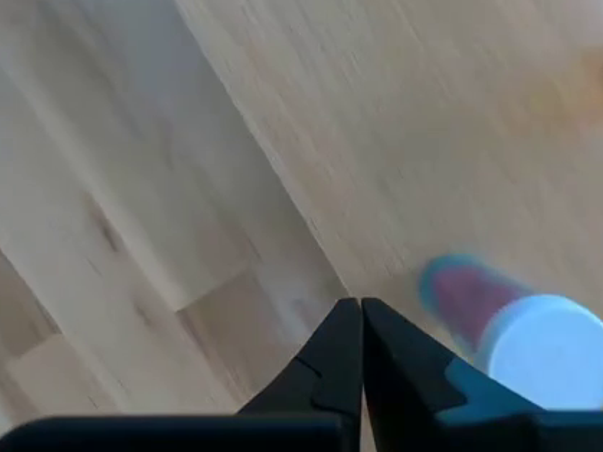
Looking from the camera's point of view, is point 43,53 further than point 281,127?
Yes

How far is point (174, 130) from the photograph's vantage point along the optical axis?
0.618 feet

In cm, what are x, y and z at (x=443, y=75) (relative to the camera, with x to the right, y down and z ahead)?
(4.4, -4.6, 14.2)

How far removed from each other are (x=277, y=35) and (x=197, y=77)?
0.185ft

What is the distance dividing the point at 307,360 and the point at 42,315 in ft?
0.55

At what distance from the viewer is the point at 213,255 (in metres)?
0.20

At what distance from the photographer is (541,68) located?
0.463 ft

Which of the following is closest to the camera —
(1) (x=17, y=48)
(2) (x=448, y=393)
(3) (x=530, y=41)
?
(2) (x=448, y=393)

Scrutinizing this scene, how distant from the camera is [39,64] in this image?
18.5cm

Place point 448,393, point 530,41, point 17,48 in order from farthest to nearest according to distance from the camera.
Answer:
point 17,48
point 530,41
point 448,393

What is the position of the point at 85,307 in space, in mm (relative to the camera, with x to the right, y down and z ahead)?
(-90, 34, 197)

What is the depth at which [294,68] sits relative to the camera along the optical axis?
141 mm

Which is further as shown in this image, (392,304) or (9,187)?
(9,187)

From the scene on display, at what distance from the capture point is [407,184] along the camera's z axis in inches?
5.75

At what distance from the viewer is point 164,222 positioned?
0.19 m

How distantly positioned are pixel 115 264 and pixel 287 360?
82 millimetres

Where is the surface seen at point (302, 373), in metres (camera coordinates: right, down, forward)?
(0.000, 0.022, 0.068)

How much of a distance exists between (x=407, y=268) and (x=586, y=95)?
0.254ft

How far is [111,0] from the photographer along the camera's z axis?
18.2cm

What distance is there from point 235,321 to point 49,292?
7.8 centimetres

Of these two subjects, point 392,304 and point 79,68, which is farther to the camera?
point 79,68

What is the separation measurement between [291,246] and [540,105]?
0.10 m

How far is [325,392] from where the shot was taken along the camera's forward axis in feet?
0.20
